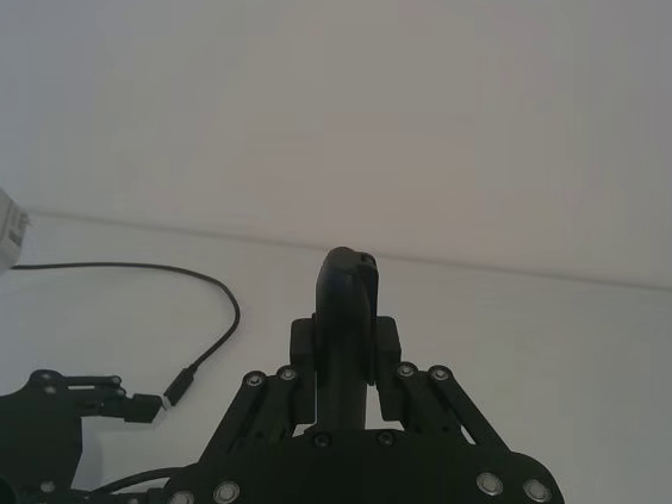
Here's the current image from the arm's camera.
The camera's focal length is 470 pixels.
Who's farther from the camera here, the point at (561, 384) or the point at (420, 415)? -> The point at (561, 384).
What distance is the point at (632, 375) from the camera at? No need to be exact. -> About 381 millimetres.
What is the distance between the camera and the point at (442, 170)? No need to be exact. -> About 505 millimetres.
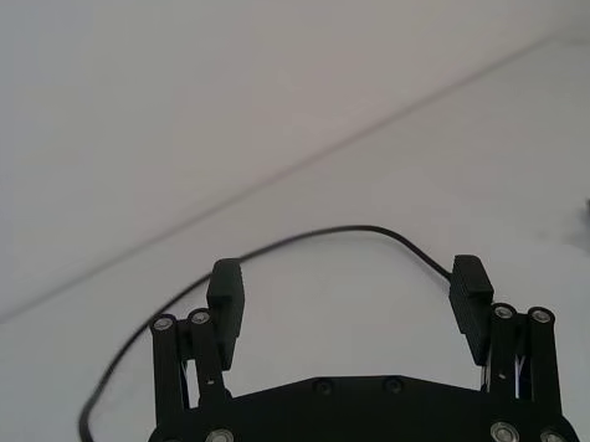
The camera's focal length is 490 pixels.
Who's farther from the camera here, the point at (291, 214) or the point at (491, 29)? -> The point at (491, 29).
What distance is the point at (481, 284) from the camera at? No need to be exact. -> About 151 millimetres.
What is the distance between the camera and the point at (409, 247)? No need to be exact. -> About 394 millimetres.
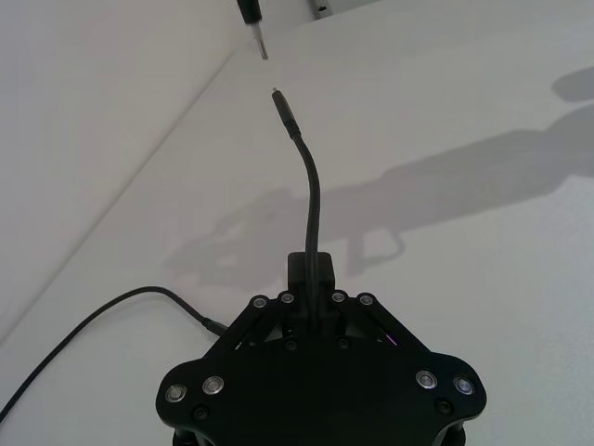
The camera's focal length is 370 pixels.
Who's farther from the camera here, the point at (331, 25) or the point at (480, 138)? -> The point at (331, 25).
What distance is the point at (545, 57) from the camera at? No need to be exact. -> About 395 millimetres.
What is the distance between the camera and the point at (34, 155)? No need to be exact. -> About 402 millimetres.
